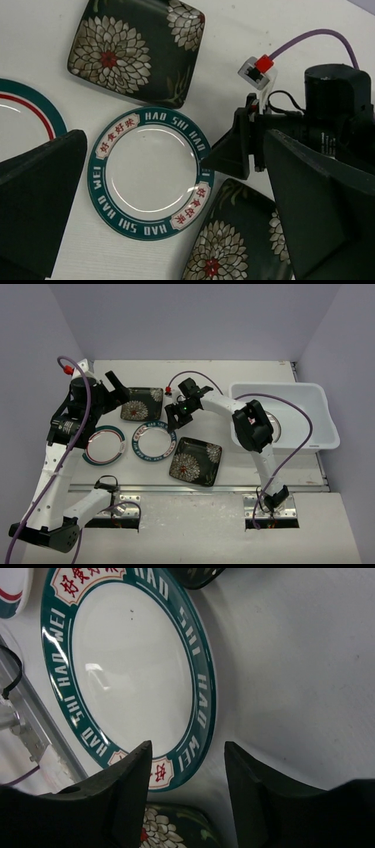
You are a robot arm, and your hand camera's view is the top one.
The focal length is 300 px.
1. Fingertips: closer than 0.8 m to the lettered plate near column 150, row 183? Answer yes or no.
Yes.
